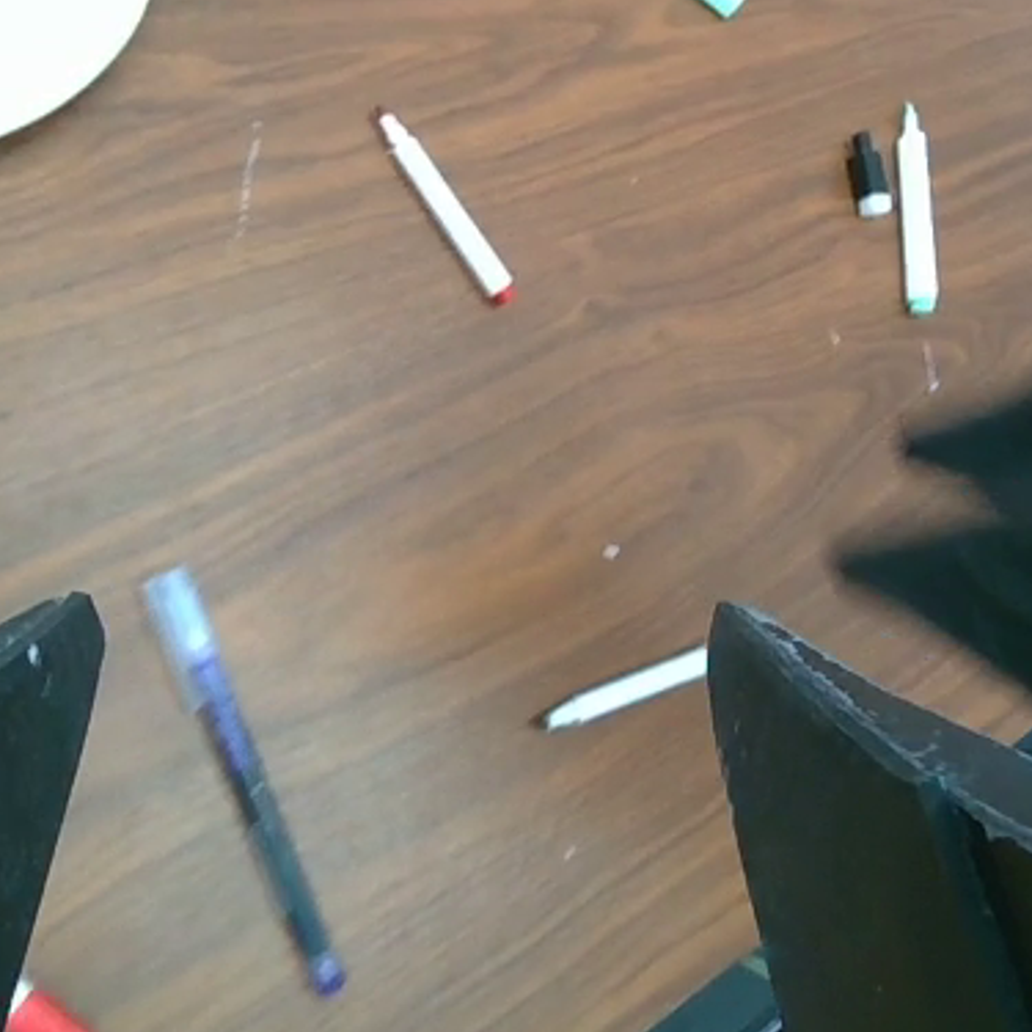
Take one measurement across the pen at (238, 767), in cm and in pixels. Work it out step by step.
True size ≈ 14.0 cm
Edge pixels: (162, 576), (330, 995)
Size in the image = √((330 − 162)² + (995 − 576)²) = 451 px
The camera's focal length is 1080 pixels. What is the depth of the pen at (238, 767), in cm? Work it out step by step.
Depth = focal length × true size ÷ size in the image = 1080 × 14.0 ÷ 451 = 33.5 cm
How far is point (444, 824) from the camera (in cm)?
36.4
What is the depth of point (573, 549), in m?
0.408
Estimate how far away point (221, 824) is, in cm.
33.3
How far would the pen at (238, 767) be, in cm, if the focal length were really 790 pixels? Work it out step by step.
Depth = focal length × true size ÷ size in the image = 790 × 14.0 ÷ 451 = 24.5 cm
